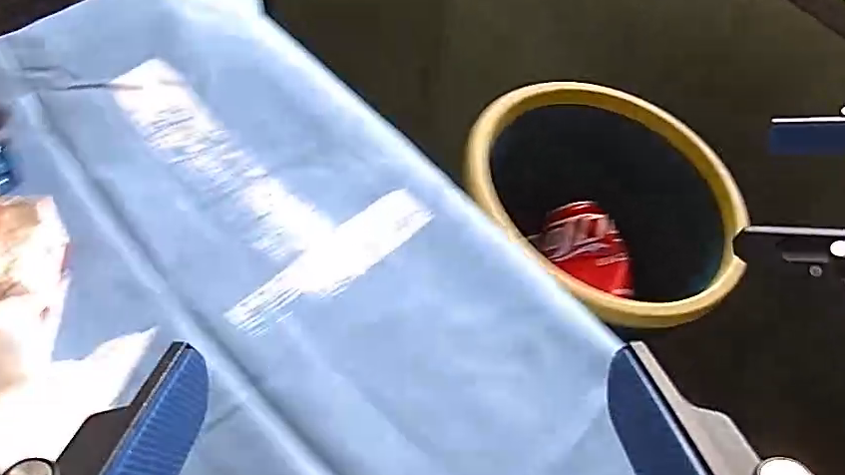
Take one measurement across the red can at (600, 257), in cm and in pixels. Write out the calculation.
Real size ≈ 9.3 cm
Edges: (550, 211), (631, 285)
Apparent size = √((631 − 550)² + (285 − 211)²) = 110 px
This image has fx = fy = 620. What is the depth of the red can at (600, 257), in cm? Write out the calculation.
Distance = focal length × real size / apparent size = 620 × 9.3 / 110 = 52.4 cm
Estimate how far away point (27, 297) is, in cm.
22.4
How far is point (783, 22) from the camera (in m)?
0.566
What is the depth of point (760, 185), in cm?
68.9
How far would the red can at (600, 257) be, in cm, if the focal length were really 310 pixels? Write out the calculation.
Distance = focal length × real size / apparent size = 310 × 9.3 / 110 = 26.2 cm
